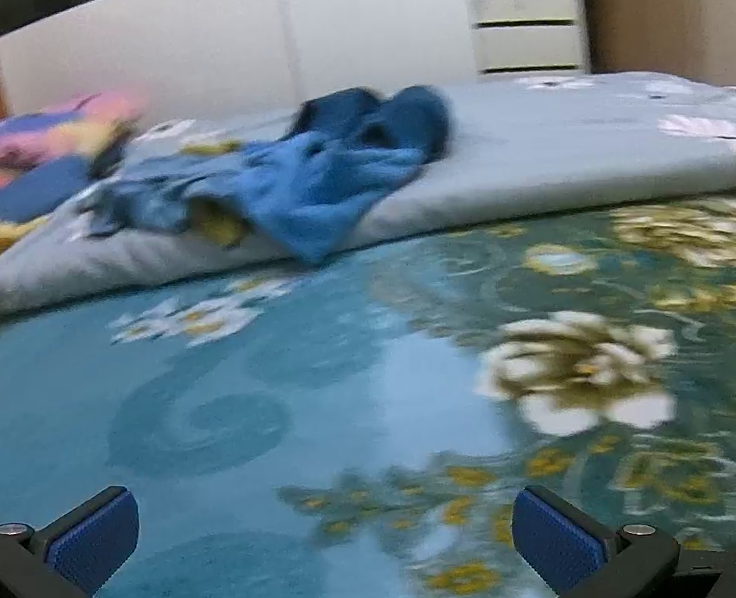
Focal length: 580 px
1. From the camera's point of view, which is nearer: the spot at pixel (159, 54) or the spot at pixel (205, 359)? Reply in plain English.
The spot at pixel (205, 359) is nearer.
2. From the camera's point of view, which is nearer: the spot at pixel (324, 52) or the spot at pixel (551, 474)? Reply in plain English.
The spot at pixel (551, 474) is nearer the lens.
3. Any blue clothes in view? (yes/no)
yes
